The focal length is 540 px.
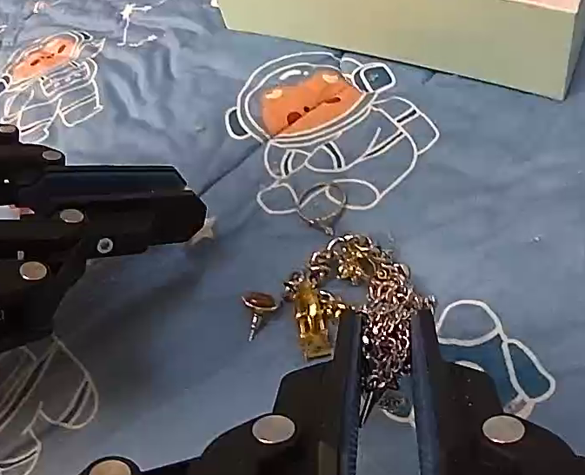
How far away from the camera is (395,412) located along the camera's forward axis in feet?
0.477

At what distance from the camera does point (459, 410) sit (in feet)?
0.282

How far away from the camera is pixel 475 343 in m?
0.153

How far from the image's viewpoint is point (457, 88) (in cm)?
22.7

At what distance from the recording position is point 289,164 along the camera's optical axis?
21.9cm

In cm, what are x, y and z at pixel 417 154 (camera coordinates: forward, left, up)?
(20.6, -4.9, 3.3)

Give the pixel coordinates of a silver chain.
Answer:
(388,321)

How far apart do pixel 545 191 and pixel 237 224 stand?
11.6 centimetres

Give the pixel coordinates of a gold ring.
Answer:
[315,312]

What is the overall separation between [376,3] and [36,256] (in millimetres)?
180

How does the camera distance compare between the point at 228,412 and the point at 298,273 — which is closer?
the point at 228,412

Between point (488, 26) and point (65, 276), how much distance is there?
0.186m

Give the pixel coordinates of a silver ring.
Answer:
(327, 203)

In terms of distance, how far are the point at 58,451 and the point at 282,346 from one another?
8.6 centimetres

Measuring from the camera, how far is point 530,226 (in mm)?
172

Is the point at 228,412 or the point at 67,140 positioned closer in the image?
the point at 228,412

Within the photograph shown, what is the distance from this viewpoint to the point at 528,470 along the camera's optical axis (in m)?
0.067

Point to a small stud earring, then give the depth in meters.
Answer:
[258, 305], 0.179 meters

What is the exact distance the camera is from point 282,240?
7.68 inches

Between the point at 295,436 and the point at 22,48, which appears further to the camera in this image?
the point at 22,48

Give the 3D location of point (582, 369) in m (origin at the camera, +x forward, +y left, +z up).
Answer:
(0.138, -0.084, -0.041)
